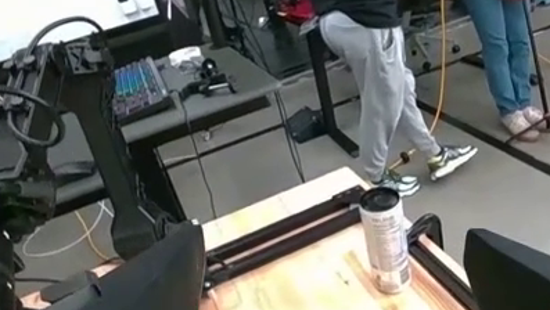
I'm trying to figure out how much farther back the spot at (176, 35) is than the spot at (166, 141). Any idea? 207 cm
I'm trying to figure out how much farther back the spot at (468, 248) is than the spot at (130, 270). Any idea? 2 cm
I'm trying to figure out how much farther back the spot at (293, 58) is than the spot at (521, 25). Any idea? 134 cm
